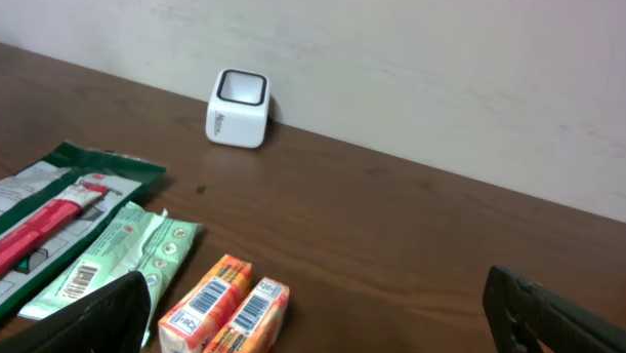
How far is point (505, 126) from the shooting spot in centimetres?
55.1

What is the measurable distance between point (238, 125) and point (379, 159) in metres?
0.250

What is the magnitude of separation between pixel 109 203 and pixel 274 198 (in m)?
0.181

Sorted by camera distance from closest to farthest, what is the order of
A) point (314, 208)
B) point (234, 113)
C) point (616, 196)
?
1. point (314, 208)
2. point (234, 113)
3. point (616, 196)

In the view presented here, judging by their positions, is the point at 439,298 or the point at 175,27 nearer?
the point at 439,298

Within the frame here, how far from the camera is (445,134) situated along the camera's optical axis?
0.578 metres

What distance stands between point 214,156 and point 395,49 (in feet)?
1.082

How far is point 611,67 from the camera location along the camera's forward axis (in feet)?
1.591

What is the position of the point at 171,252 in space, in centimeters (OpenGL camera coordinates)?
(-12.3, -6.7, -28.8)

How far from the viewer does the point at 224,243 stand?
33.8 centimetres

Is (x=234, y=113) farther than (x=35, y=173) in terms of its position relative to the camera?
Yes

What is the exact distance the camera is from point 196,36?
59.3 cm

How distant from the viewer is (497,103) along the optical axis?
0.537 metres

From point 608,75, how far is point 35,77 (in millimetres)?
928

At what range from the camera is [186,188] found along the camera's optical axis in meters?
0.401

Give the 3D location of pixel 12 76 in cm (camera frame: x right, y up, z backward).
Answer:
(-51.4, 17.1, -56.0)

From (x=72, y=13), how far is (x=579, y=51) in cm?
86.8

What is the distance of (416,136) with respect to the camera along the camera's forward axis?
0.590 meters

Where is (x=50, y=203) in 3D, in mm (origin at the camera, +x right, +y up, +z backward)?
(-235, -24, -293)

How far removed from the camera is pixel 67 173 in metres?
0.349

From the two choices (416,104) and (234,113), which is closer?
(234,113)

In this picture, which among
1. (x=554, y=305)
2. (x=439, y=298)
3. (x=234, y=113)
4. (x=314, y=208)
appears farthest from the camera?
(x=234, y=113)

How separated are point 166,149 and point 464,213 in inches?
17.33
